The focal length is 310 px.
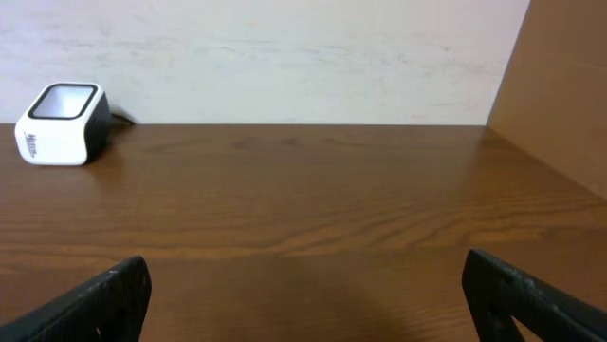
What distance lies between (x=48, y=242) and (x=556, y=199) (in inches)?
24.70

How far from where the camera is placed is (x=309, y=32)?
1.676 ft

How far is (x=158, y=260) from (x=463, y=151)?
0.502 meters

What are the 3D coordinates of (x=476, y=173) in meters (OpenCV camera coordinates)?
(0.274, 0.006, 0.476)

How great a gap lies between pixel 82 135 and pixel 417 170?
47.8 centimetres

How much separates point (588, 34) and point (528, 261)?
36.8cm

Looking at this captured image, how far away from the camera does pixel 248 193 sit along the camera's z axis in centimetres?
39.8

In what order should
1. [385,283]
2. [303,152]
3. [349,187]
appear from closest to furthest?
[385,283] → [349,187] → [303,152]

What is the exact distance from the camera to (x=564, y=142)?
0.483 meters

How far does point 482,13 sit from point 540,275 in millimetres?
441

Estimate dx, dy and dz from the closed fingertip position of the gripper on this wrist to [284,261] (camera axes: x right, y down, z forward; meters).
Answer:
(-0.016, 0.056, 0.208)

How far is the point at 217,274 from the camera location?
28.5 cm

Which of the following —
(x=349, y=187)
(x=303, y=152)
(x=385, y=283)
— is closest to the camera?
(x=385, y=283)

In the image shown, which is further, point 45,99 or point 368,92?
point 368,92

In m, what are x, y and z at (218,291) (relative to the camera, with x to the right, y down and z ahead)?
(-0.072, 0.106, 0.269)

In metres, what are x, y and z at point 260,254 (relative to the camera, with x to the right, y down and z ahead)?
(-0.041, 0.085, 0.310)

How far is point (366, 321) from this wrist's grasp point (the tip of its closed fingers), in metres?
0.190

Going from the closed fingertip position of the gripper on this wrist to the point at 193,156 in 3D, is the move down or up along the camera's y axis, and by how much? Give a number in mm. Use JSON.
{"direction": "up", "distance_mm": 56}

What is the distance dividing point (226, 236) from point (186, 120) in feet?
1.027

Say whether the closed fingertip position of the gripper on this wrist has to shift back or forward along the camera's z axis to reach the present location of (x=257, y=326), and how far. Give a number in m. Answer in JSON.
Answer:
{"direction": "forward", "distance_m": 0.149}

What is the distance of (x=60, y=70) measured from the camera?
499mm

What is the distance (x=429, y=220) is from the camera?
0.371m

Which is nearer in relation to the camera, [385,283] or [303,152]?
[385,283]

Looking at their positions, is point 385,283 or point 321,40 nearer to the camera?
point 385,283

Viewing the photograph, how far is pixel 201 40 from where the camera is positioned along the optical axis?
49.9cm

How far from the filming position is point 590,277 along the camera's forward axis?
307 mm

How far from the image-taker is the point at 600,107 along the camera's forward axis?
435 millimetres
